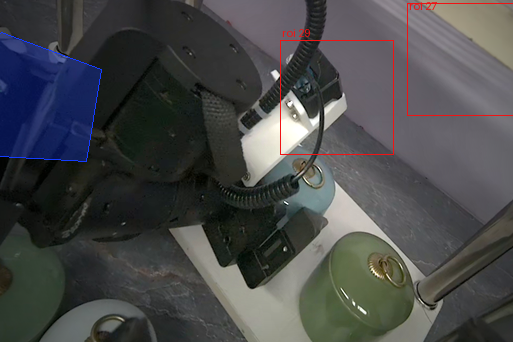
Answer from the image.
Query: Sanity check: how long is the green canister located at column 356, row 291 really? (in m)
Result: Somewhere around 0.101 m.
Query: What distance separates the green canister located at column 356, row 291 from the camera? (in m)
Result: I'd say 0.275 m.
